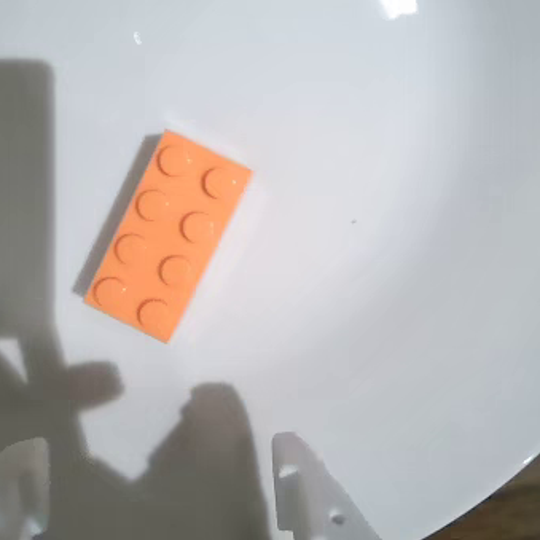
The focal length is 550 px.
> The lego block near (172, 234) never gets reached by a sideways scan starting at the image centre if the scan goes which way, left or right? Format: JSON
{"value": "right"}
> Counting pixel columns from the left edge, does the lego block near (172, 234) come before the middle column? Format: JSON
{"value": "yes"}
